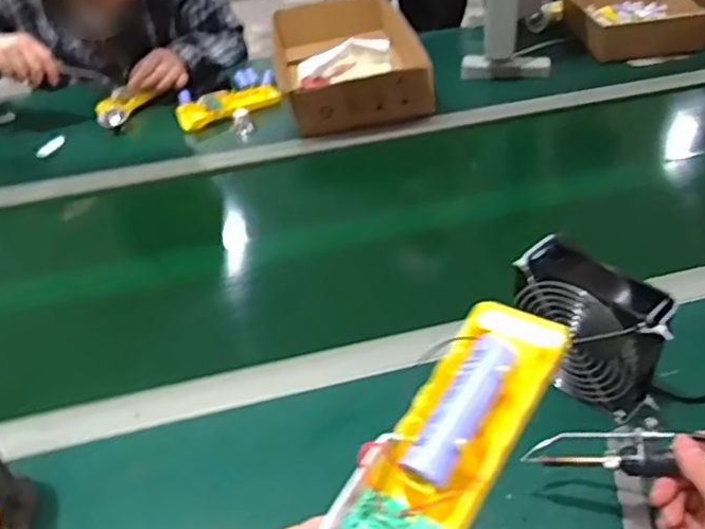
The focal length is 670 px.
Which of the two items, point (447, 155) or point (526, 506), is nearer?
point (526, 506)

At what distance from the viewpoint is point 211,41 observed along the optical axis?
4.133ft

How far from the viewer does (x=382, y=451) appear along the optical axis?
257 mm

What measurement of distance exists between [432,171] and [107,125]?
1.827ft

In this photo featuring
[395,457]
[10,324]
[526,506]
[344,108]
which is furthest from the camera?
[344,108]

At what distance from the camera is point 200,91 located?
1.22 meters

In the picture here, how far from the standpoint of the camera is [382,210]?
1.28 metres

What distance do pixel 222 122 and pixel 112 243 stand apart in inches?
13.13

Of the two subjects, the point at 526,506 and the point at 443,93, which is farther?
the point at 443,93

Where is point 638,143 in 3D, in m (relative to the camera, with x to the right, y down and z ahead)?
(0.771, -0.325, 1.733)

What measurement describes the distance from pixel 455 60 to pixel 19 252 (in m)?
0.78

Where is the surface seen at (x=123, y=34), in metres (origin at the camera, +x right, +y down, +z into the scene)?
(-0.421, -0.428, 1.257)

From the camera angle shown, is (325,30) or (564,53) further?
(325,30)

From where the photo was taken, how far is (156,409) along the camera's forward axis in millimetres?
614

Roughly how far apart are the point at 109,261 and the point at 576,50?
90.6cm

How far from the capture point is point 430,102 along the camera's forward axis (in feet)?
3.26

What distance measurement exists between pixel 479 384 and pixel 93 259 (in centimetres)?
104.9

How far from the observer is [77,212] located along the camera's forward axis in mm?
1152

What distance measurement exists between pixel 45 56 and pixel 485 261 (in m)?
0.80

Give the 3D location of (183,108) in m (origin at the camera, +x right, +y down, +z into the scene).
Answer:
(-0.259, -0.243, 1.049)

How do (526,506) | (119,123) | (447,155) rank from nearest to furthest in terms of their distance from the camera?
(526,506) → (119,123) → (447,155)

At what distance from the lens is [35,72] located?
40.49 inches

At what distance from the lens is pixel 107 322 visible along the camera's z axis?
868mm
